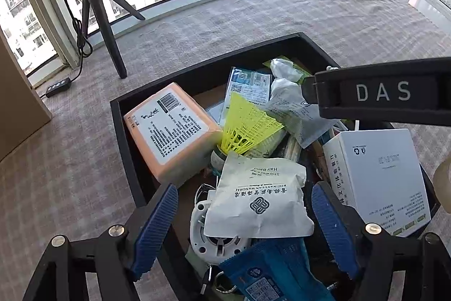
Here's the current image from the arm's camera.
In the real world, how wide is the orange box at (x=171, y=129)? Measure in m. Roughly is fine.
The true width of the orange box at (x=171, y=129) is 0.08 m.
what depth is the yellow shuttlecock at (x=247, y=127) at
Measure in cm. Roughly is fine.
The yellow shuttlecock at (x=247, y=127) appears at a camera distance of 22 cm.
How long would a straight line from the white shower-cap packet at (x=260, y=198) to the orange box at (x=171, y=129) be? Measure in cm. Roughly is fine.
A string stretched from the white shower-cap packet at (x=260, y=198) to the orange box at (x=171, y=129) would measure 13 cm.
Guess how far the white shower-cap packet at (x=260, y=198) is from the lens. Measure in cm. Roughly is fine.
In camera coordinates, the white shower-cap packet at (x=260, y=198) has a depth of 15 cm.
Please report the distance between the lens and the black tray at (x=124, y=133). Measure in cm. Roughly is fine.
Along the camera's viewing axis, the black tray at (x=124, y=133) is 24 cm out.
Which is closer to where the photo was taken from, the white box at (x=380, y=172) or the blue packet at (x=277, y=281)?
Comparing the white box at (x=380, y=172) with the blue packet at (x=277, y=281), the nearer to the camera is the blue packet.
